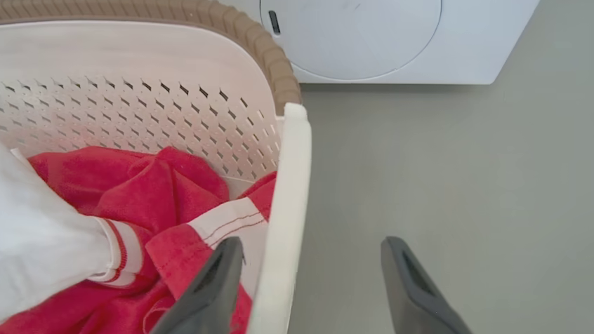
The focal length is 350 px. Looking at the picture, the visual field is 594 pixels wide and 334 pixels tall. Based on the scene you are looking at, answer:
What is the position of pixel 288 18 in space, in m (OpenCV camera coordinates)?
(-0.006, -0.106, 0.263)

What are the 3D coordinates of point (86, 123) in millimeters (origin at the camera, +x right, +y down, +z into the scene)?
(-154, -31, 259)

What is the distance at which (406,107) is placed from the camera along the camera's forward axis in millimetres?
301

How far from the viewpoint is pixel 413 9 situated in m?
0.249

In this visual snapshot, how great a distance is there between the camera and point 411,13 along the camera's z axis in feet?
0.826

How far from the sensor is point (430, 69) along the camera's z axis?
0.974 feet

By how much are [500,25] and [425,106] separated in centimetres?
7.6

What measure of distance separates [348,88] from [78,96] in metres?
0.210

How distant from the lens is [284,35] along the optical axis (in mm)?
276

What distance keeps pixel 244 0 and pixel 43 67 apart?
0.135 m

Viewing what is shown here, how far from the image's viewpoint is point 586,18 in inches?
12.21

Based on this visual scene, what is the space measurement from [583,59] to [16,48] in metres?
0.417

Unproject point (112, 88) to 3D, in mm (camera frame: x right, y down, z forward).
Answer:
(-118, -50, 230)

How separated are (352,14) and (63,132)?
231 millimetres

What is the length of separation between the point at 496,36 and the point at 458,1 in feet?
0.160

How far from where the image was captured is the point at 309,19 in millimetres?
262

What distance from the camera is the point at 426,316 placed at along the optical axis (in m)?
0.071

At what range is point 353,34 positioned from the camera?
0.895 feet
